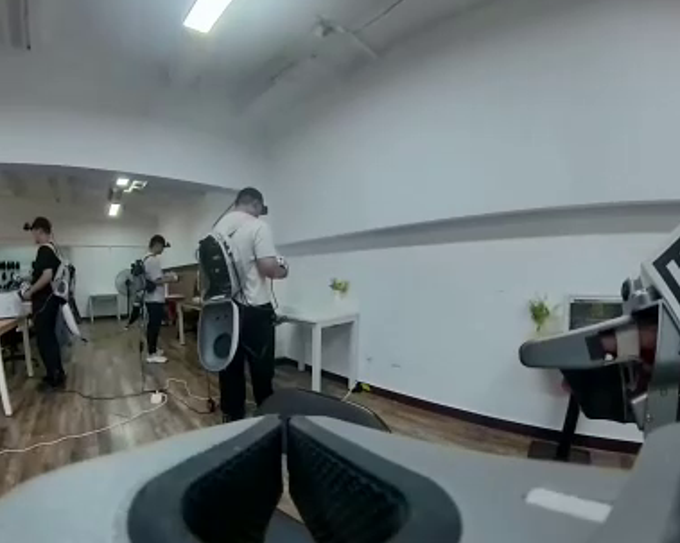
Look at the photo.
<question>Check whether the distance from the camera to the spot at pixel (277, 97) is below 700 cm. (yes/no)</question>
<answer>Yes</answer>
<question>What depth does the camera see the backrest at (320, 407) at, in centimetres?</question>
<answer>Around 66.7 cm</answer>
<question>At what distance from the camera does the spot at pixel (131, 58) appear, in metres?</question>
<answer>Around 1.958 m</answer>
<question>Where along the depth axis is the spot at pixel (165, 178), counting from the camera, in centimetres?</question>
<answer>Around 243.9 cm</answer>
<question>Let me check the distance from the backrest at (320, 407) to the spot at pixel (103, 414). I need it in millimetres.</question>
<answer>Around 2219 mm</answer>
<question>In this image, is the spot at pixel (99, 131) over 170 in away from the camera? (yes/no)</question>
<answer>No</answer>
